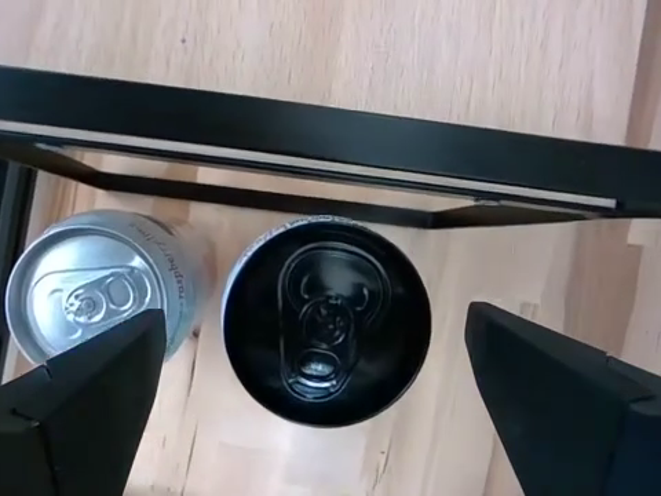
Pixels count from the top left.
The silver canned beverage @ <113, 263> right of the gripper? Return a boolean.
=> False
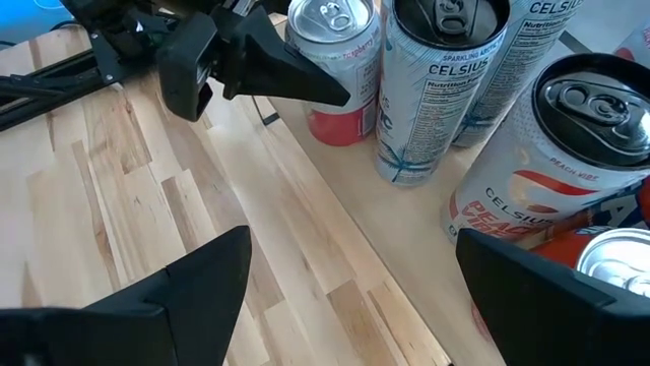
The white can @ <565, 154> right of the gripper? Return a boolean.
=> True
